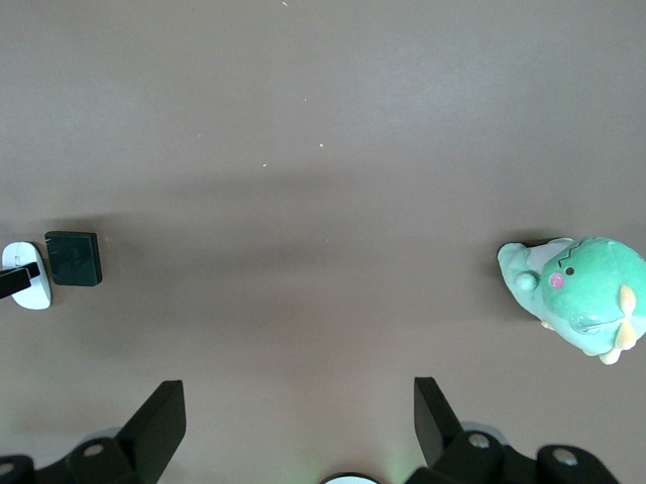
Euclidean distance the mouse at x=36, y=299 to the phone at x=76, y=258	112 mm.
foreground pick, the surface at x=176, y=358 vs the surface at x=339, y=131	The surface at x=339, y=131.
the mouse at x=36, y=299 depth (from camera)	617 mm.
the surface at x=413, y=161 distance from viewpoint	522 mm.
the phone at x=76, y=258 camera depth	586 mm.
